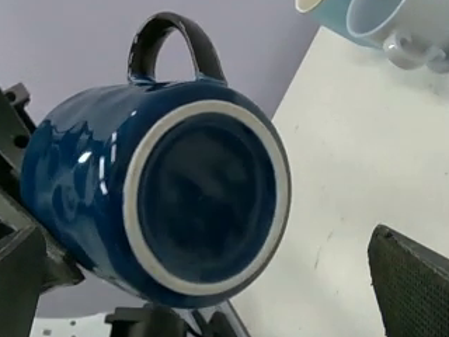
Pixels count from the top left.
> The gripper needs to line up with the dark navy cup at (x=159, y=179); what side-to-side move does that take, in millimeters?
Left by 13 millimeters.
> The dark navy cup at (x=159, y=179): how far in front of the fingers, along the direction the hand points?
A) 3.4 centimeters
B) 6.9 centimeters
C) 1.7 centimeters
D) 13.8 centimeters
C
